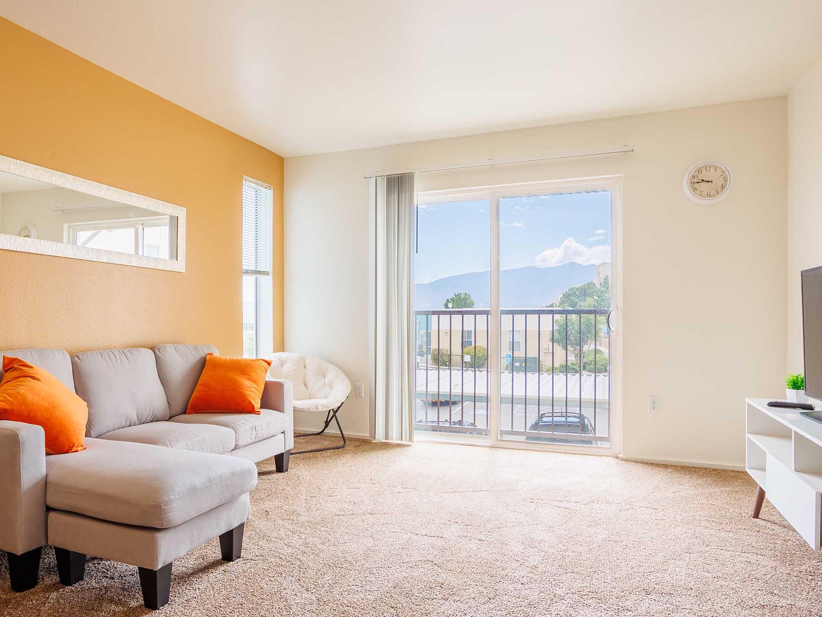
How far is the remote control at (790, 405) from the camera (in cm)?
272.5
